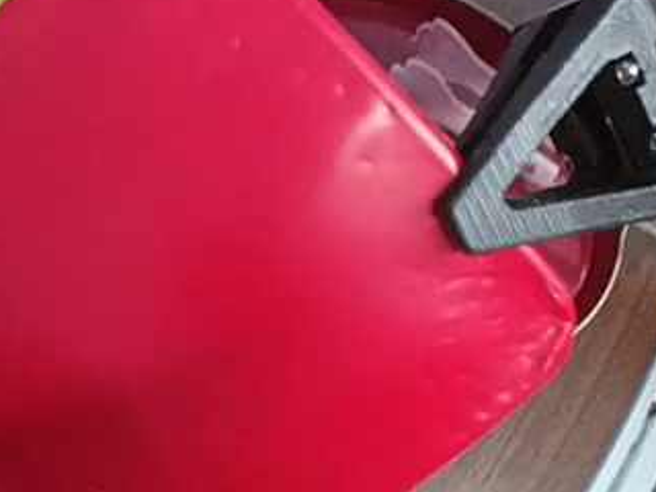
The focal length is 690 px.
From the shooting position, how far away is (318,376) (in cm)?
18.5

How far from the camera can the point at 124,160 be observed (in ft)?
0.54

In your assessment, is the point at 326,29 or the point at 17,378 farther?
the point at 17,378

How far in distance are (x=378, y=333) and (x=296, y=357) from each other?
2.3 centimetres

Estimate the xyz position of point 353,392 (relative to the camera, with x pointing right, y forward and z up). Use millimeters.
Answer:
(7, 187, -40)

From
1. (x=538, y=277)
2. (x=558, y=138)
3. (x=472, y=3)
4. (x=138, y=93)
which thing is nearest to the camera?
(x=138, y=93)

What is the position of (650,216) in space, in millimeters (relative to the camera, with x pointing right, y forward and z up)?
(89, 175, 7)

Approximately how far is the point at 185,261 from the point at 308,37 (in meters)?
0.06

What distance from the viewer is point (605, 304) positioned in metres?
0.44

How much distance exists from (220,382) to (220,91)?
7.8 cm

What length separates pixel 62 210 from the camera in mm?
169

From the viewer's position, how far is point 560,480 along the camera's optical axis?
36.5 cm

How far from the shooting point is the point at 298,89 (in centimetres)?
16.3

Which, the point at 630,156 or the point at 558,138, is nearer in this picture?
the point at 630,156

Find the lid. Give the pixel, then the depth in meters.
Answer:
(179, 271), 0.174 meters

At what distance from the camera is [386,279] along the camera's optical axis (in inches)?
6.96

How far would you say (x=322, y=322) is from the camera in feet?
0.59
